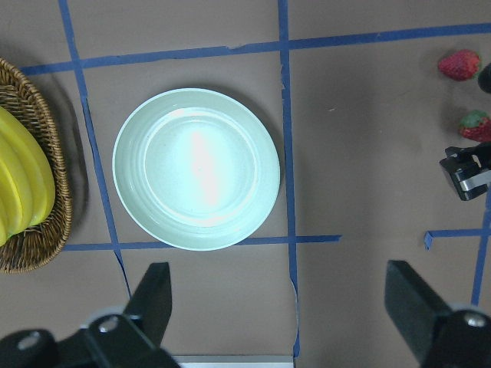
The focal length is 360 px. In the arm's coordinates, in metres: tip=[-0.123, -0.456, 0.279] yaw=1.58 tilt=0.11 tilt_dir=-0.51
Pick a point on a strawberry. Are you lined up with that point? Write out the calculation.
Strawberry: at (461, 65)
Spot straight below the gripper: (279, 144)
Error right in the picture ≈ 0.183 m
Error up in the picture ≈ 0.084 m
Picture right, in the arm's axes = (cos(yaw), sin(yaw)) = (cos(1.58), sin(1.58)) = (-0.009, 1.000)
Picture up, in the arm's axes = (-sin(yaw), cos(yaw)) = (-1.000, -0.009)
Move = error right · picture right + error up · picture up = 0.183 · (-0.009, 1.000) + 0.084 · (-1.000, -0.009) = (-0.086, 0.182) m
New position = tip + move = (-0.123, -0.456) + (-0.086, 0.182) = (-0.209, -0.274) m
Length of the move = √((-0.086)² + 0.182²) = 0.201 m
Lined up (within 0.02 m)? 0.201 ≥ 0.02, so no
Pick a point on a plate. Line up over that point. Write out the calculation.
Plate: at (196, 164)
Spot straight below the gripper: (279, 144)
Error right in the picture ≈ -0.099 m
Error up in the picture ≈ -0.022 m
Picture right, in the arm's axes = (cos(yaw), sin(yaw)) = (cos(1.58), sin(1.58)) = (-0.009, 1.000)
Picture up, in the arm's axes = (-sin(yaw), cos(yaw)) = (-1.000, -0.009)
Move = error right · picture right + error up · picture up = -0.099 · (-0.009, 1.000) + (-0.022) · (-1.000, -0.009) = (0.023, -0.099) m
New position = tip + move = (-0.123, -0.456) + (0.023, -0.099) = (-0.100, -0.555) m
Length of the move = √(0.023² + (-0.099)²) = 0.102 m
Lined up before moving (within 0.02 m)? 0.102 ≥ 0.02, so no
